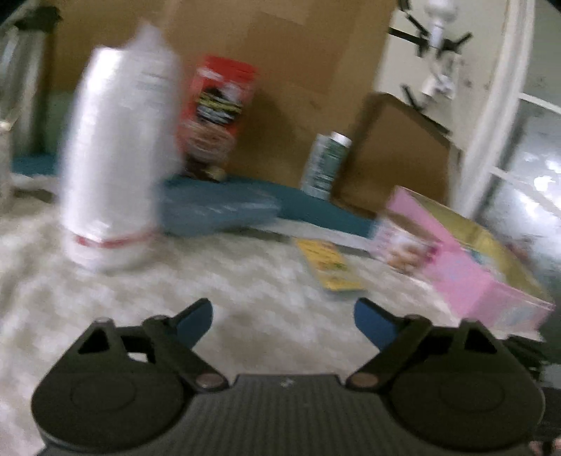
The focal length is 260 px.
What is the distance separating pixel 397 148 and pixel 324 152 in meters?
0.200

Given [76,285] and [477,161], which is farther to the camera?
[477,161]

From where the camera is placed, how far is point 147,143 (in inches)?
5.83

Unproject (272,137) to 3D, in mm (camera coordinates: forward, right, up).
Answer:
(481, -27, 192)

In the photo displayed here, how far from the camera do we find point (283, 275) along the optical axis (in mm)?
230

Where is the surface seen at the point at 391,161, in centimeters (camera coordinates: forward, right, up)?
(54.5, 23.8, 17.1)

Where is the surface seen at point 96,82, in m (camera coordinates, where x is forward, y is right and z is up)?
(0.105, -0.116, 0.093)

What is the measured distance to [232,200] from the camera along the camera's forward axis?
265mm

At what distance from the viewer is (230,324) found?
165 millimetres

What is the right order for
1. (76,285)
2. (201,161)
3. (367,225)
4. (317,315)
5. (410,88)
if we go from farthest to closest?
1. (410,88)
2. (367,225)
3. (201,161)
4. (317,315)
5. (76,285)

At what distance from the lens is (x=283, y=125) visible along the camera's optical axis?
473 mm

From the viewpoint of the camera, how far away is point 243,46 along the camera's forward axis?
37.0cm

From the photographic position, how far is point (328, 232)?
34.6cm

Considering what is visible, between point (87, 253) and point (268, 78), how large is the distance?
0.419m

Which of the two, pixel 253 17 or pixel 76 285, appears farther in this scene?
pixel 253 17

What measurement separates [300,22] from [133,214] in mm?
449

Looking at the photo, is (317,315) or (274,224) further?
(274,224)

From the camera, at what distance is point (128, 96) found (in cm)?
11.7

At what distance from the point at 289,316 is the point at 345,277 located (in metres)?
0.082

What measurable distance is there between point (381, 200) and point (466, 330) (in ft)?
1.818

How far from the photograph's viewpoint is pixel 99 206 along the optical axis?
0.136 meters

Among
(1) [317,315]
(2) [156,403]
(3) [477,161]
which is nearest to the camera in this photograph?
(2) [156,403]

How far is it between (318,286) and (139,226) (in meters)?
0.160
